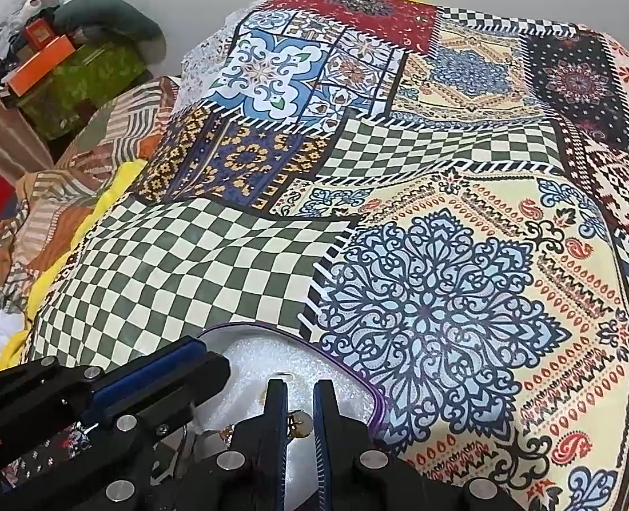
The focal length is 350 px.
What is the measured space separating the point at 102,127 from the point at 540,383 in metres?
1.059

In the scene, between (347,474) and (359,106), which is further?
(359,106)

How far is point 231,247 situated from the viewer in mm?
229

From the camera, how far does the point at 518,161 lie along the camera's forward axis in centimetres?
21.1

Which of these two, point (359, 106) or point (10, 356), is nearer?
point (359, 106)

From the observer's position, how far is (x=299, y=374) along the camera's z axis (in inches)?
5.81

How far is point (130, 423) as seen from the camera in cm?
8.9

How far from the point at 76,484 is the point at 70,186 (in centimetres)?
84.2

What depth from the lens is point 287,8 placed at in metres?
0.400

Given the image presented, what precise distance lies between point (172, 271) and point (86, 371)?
0.121m

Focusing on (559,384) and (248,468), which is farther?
(559,384)

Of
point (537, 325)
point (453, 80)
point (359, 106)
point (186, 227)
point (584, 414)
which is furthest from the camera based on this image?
point (453, 80)

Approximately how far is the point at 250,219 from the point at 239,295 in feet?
0.245

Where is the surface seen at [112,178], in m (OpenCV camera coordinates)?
(-0.465, -0.195, 0.718)

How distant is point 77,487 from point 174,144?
328 millimetres

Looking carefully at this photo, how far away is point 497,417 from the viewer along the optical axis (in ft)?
0.396

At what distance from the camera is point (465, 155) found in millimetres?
233

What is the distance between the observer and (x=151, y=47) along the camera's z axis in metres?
1.265

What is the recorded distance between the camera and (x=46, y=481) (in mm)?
56

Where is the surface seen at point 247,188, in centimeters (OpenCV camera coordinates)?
(-5.3, -5.6, 28.2)

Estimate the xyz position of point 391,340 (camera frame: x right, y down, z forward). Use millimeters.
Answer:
(37, 40, 163)

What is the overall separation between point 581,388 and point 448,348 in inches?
2.65

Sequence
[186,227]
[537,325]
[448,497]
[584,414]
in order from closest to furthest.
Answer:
[448,497], [584,414], [537,325], [186,227]
